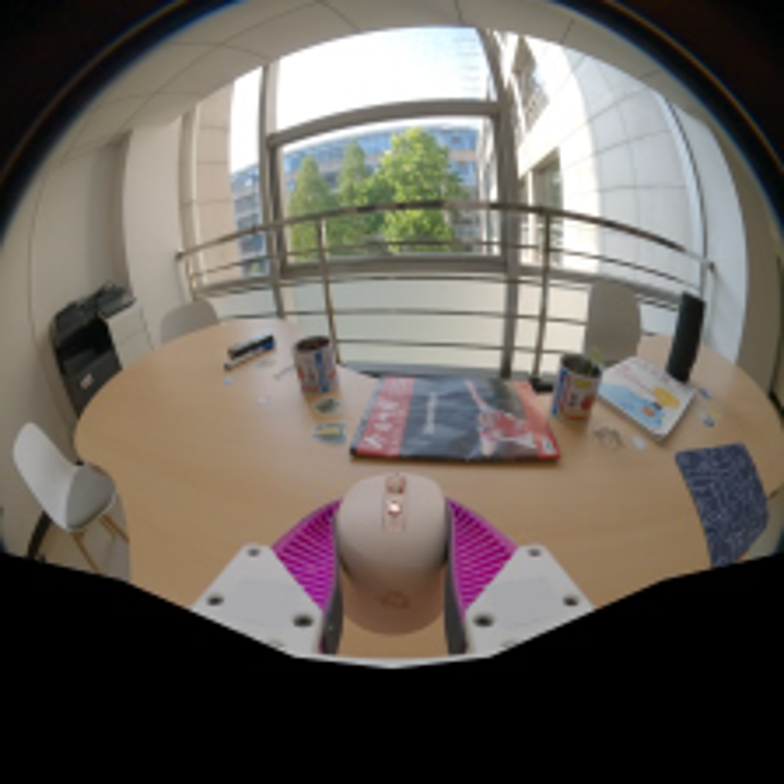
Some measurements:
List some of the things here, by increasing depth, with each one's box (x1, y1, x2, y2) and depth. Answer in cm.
tin can: [550, 354, 602, 420]; 37.7 cm
small green packet: [312, 424, 346, 444]; 44.6 cm
red and black magazine: [350, 378, 560, 462]; 45.5 cm
tin can: [294, 336, 340, 396]; 50.9 cm
white chair: [584, 280, 640, 368]; 110.1 cm
white chair: [161, 301, 217, 343]; 132.9 cm

